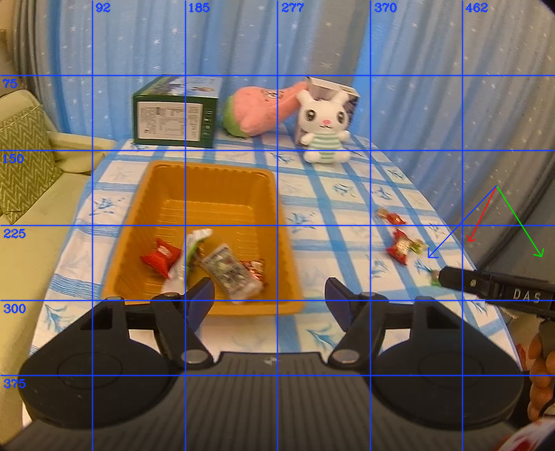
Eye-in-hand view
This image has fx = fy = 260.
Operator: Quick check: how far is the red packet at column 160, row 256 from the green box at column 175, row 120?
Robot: roughly 36.2 cm
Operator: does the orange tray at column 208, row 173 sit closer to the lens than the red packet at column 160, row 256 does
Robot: no
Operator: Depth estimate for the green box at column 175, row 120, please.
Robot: roughly 53.4 cm
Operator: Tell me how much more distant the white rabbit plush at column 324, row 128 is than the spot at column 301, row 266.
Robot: roughly 19.3 cm
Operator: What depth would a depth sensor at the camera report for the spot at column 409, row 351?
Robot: roughly 5.6 cm
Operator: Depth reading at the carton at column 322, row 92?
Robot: roughly 59.8 cm
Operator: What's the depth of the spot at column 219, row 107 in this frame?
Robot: roughly 65.3 cm
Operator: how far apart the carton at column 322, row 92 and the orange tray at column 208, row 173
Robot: roughly 38.6 cm
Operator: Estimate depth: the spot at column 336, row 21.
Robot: roughly 59.8 cm
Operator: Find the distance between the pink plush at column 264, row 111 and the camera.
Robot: roughly 61.3 cm
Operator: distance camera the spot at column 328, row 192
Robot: roughly 54.6 cm
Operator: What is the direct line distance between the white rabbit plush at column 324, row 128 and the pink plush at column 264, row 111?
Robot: roughly 15.9 cm
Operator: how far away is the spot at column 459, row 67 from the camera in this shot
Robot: roughly 61.3 cm
